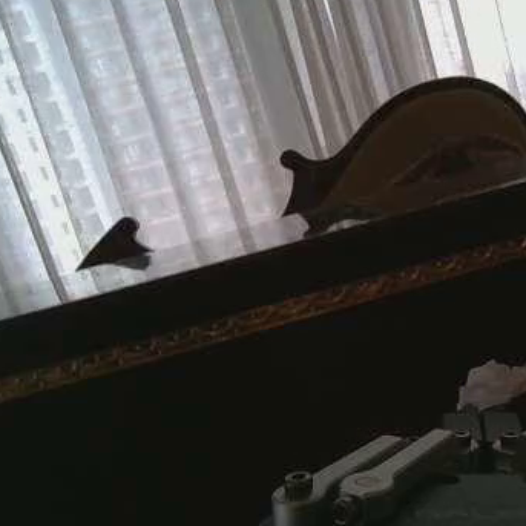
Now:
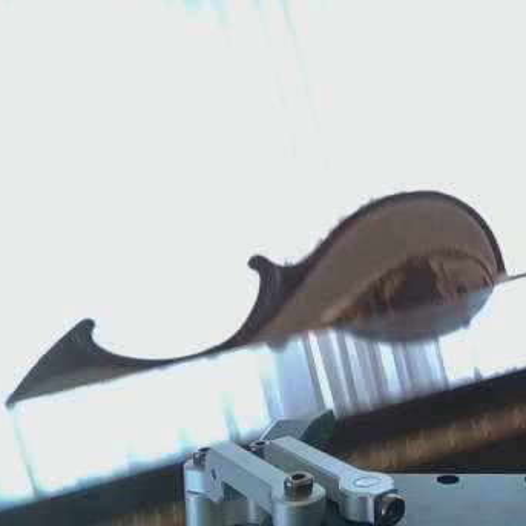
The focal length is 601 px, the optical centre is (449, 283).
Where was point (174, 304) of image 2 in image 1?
[210, 204]
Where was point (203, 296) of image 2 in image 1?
[238, 196]
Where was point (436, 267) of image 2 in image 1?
[472, 158]
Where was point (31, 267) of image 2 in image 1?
[70, 169]
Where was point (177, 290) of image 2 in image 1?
[212, 190]
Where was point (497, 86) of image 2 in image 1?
out of view
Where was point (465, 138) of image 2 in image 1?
[502, 23]
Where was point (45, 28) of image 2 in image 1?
out of view
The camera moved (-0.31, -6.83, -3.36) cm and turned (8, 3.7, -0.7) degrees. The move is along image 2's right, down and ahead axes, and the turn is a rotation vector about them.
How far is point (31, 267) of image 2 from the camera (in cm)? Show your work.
Match in image 1: (70, 169)
Lens distortion: too large to triangulate
Estimated depth ≈ 190.3 cm
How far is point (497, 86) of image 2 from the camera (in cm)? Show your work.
Match in image 1: out of view, so can't triangulate
Estimated depth ≈ 222.0 cm
